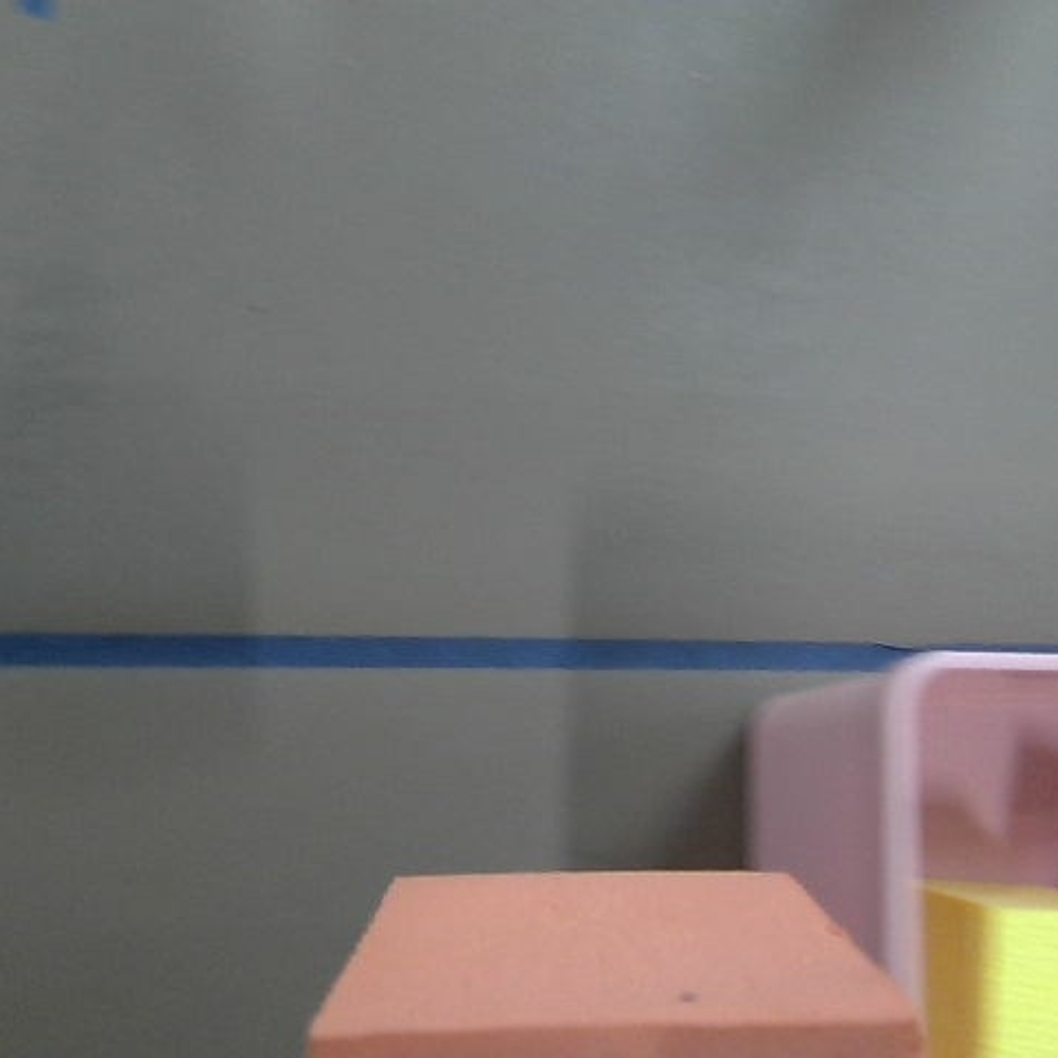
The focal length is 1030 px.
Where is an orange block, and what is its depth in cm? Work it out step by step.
Pixel: (611, 984)
Endpoints: (347, 964), (873, 964)
Apparent span = 873 - 347 = 526 px
Physical span ≈ 6.3 cm
Depth = focal length × physical span / apparent span = 1030 × 6.3 / 526 = 12.3 cm
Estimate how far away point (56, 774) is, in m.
0.292
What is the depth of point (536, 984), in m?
0.118
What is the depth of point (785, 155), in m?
0.380
